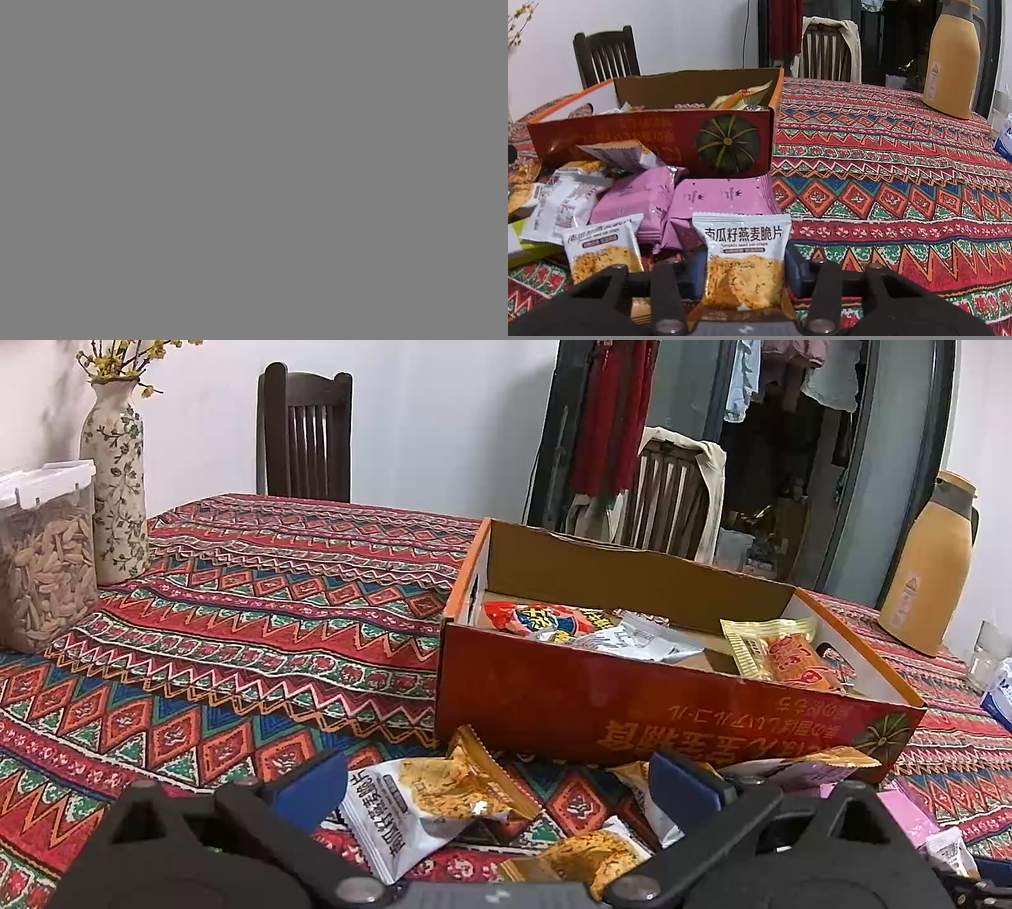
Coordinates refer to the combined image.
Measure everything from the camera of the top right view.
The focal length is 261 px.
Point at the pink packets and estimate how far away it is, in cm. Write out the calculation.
Pixel: (718, 198)
Endpoints: (666, 214), (780, 208)
Size in pixels = √((780 − 666)² + (214 − 208)²) = 114 px
Real size ≈ 8.1 cm
Distance from the camera = focal length × real size ÷ size in pixels = 261 × 8.1 ÷ 114 = 18.5 cm
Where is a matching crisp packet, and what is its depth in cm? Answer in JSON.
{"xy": [602, 247], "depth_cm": 14.2}
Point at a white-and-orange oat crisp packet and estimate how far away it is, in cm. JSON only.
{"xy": [744, 257], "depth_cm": 12.3}
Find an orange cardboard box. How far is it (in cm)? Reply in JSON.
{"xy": [662, 142], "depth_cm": 23.1}
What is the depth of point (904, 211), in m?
0.198
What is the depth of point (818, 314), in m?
0.061
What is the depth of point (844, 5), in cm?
152.4
